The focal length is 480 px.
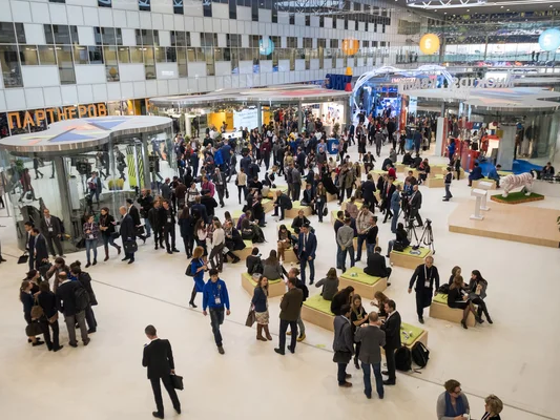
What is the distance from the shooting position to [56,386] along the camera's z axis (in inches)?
278

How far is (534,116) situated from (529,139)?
204cm

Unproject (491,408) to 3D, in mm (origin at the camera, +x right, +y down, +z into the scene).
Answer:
(2135, 2013, 4788)

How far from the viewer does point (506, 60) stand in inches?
2312

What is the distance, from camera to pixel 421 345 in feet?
23.9

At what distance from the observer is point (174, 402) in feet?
20.6

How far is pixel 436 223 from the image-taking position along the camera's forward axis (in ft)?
45.8

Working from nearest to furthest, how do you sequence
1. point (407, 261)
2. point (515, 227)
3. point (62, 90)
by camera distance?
point (407, 261), point (515, 227), point (62, 90)

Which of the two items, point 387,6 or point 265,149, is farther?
point 387,6

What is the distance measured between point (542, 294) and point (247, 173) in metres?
10.4

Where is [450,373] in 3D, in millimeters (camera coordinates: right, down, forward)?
(2546, 2443, 7096)

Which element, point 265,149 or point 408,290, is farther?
point 265,149

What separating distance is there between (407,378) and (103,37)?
25169 mm

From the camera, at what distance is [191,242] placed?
11579 mm

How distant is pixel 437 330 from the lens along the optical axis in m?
8.28

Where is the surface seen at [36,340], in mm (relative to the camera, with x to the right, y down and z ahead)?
(-4105, 2204, 8143)

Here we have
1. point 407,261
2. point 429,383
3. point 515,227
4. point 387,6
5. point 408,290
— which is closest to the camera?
point 429,383

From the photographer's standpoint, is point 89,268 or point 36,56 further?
point 36,56

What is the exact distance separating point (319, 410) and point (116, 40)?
2558 centimetres

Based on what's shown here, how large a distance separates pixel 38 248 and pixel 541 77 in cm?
3954

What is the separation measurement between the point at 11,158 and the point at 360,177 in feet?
40.1

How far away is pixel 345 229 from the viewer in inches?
396

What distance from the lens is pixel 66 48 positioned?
2429 centimetres
